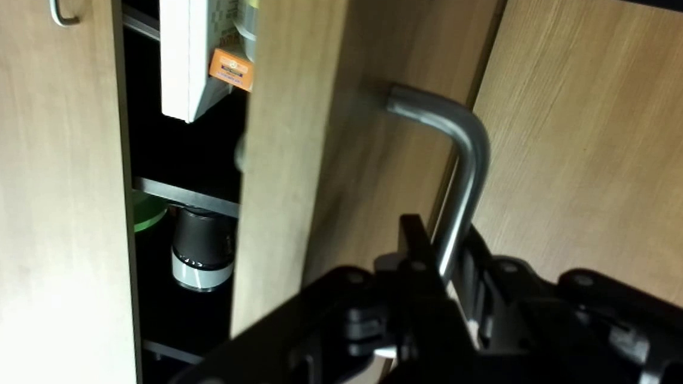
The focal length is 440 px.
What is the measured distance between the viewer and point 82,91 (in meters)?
0.615

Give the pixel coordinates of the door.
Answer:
(358, 180)

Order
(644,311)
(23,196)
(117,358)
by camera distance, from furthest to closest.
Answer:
(117,358)
(23,196)
(644,311)

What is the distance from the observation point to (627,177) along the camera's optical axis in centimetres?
50.5

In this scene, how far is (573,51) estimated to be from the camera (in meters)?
0.464

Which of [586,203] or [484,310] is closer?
[484,310]

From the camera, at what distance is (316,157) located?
108mm

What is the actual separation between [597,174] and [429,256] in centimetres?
47.1

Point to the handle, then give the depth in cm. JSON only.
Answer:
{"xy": [473, 146], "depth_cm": 13.6}

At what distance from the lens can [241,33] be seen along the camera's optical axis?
23.40 inches

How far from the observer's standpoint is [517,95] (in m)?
0.495

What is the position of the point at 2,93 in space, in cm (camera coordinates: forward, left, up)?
(64.7, 47.9, 14.0)

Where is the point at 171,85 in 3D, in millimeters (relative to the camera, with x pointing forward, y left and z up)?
(628, 237, 149)

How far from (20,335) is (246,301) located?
3.243 feet

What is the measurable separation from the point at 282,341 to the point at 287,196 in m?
0.037

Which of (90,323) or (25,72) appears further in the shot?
(90,323)

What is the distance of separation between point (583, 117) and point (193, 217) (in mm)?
577

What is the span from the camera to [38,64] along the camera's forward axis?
614 mm

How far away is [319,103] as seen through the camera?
4.05 inches
